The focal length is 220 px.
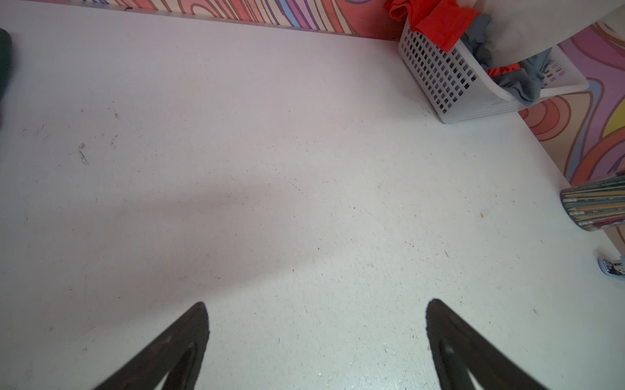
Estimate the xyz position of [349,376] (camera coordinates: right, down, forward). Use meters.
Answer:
(0.033, 0.162, 0.205)

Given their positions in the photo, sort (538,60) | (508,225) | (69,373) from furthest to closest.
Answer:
(538,60)
(508,225)
(69,373)

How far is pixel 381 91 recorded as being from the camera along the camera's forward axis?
0.392 meters

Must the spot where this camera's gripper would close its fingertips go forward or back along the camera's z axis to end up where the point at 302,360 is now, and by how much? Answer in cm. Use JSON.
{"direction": "forward", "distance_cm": 10.4}

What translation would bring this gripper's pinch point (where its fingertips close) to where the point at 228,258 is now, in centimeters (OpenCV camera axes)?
(-8.3, 1.0, 11.8)

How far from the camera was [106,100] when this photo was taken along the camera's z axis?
0.778 feet

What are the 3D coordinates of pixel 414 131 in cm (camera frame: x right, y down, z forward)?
(17.2, -9.7, 37.6)

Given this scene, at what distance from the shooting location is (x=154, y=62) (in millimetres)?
274

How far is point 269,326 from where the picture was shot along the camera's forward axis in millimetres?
200

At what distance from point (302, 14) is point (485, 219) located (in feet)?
1.509

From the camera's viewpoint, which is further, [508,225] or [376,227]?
[508,225]

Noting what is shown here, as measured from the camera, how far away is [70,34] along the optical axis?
0.835 ft

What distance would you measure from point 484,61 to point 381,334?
408 millimetres

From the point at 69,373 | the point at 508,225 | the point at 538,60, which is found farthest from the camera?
the point at 538,60

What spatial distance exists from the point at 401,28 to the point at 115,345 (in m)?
0.668

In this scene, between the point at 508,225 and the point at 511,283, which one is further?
the point at 508,225

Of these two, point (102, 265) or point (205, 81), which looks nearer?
point (102, 265)

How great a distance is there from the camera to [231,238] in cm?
22.1

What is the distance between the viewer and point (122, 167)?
8.49 inches

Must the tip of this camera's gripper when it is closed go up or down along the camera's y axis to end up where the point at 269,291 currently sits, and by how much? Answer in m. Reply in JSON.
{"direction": "down", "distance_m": 0.039}

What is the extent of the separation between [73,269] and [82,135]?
0.123 m

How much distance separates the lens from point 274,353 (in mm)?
194

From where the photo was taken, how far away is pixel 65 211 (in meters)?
0.188

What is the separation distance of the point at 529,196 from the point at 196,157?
55.9cm

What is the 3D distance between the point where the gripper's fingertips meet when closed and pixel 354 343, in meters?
0.158

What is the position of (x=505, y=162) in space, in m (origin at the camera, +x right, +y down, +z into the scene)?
(0.374, -0.053, 0.426)

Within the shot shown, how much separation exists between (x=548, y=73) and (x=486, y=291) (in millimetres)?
492
